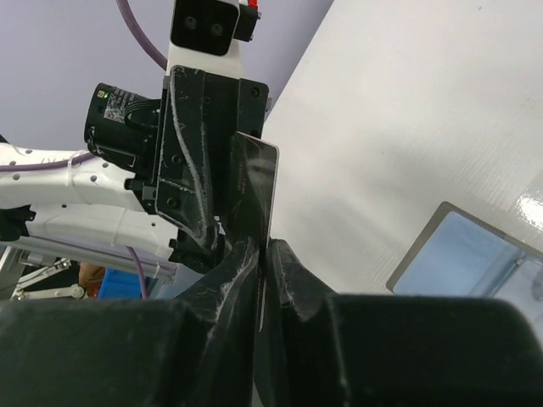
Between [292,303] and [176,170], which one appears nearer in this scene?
[292,303]

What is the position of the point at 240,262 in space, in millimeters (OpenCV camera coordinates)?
(-9, 19, 105)

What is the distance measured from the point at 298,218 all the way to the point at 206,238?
0.35 m

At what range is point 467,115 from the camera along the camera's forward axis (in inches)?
13.64

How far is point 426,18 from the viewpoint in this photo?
1.460 ft

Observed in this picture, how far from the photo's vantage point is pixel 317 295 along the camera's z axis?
80 mm

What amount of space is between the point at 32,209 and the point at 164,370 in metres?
0.50

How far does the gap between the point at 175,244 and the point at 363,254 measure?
0.27 m

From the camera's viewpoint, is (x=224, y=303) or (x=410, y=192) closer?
(x=224, y=303)

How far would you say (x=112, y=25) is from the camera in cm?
61.8

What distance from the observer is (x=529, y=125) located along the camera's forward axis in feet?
0.97

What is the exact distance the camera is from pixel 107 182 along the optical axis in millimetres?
363

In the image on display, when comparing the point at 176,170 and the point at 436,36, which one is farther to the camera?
the point at 436,36

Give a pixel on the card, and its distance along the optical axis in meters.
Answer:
(255, 181), 0.153 meters

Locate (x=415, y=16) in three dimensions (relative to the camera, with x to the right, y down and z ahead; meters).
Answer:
(0.205, -0.260, 0.463)

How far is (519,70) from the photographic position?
0.32 metres

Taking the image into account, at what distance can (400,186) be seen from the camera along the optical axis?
0.39 metres

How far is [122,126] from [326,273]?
29.5cm
